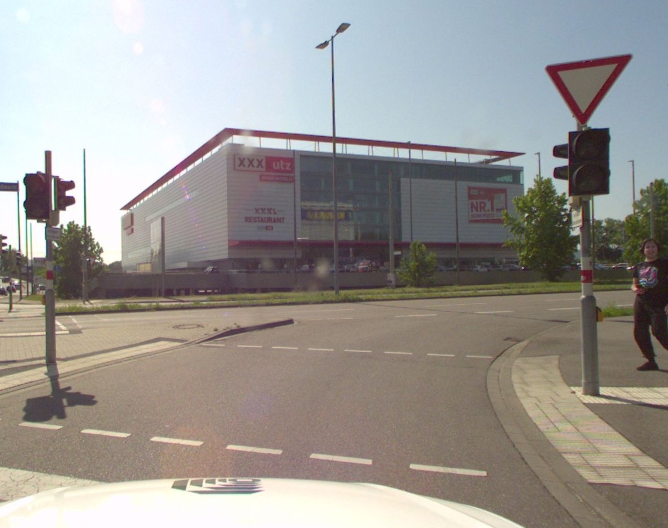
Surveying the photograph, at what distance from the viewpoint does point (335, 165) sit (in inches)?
1015

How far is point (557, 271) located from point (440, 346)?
164 ft

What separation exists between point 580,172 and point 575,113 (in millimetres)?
767

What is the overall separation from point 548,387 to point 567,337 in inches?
175

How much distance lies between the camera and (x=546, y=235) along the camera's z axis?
57.5 meters

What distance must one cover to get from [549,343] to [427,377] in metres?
4.04

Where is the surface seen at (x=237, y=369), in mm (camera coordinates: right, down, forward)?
(-1549, 1614, 8316)

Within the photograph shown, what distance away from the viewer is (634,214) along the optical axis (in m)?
69.6

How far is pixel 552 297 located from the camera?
1037 inches

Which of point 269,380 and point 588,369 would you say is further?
point 588,369

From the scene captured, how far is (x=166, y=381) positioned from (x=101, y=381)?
89 cm

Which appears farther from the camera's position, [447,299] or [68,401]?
[447,299]

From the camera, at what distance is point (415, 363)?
930 cm

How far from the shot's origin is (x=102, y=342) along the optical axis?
34.3ft

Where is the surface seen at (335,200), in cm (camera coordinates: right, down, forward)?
(-17, -287, 2576)

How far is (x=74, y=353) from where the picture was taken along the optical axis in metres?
9.10

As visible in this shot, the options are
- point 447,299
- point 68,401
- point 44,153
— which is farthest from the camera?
point 447,299

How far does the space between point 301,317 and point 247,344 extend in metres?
5.90

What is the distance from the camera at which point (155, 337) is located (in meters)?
11.1

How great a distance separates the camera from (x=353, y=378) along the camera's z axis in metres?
7.91

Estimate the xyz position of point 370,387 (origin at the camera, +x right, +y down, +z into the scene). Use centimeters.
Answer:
(38, 157, 725)

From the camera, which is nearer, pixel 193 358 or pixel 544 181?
pixel 193 358

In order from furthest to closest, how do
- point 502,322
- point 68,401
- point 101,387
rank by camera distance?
1. point 502,322
2. point 101,387
3. point 68,401
